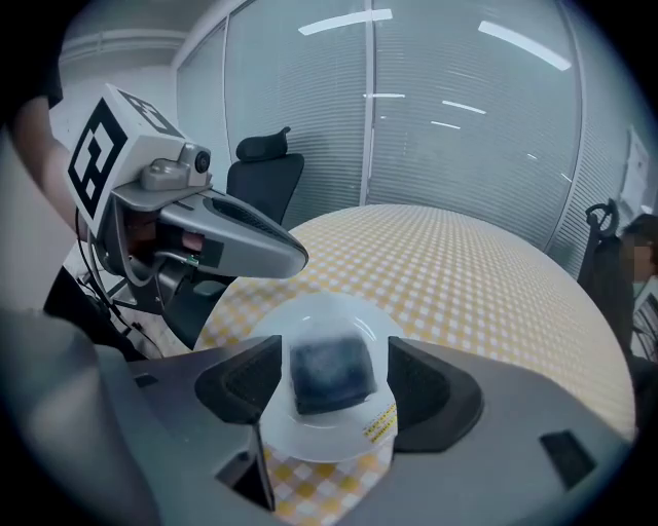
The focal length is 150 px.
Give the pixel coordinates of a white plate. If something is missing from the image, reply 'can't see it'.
329,307
